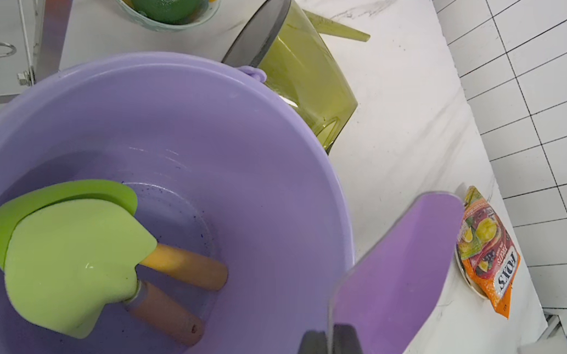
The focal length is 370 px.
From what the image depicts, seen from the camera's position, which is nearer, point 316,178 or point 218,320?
point 316,178

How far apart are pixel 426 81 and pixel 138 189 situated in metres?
0.569

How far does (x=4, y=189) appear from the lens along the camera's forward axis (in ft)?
0.644

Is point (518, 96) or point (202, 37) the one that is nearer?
point (202, 37)

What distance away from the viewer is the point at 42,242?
22.0 cm

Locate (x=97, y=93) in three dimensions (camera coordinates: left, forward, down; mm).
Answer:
(100, 209, -44)

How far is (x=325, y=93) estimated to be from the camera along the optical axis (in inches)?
15.79

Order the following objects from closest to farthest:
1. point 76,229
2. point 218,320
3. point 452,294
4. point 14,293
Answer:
point 14,293 < point 76,229 < point 218,320 < point 452,294

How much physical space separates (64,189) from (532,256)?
82.4cm

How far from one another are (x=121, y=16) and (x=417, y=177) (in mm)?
479

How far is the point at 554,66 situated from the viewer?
0.627 meters

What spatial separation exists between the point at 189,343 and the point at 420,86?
0.569m

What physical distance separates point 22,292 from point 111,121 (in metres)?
0.099

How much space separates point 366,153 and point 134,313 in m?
0.370

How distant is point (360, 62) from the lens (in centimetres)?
59.2

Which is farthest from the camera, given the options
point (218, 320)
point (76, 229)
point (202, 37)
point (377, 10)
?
point (377, 10)

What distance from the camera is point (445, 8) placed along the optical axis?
760mm

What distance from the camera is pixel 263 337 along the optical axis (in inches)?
11.01

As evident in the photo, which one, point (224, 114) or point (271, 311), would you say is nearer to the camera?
point (224, 114)

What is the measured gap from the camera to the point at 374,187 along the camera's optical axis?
0.541 meters

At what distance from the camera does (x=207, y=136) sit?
0.928 feet

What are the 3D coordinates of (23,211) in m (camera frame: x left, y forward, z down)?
(0.131, 0.204, 0.015)

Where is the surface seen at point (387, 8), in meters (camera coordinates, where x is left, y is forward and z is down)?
(-0.207, 0.679, -0.309)
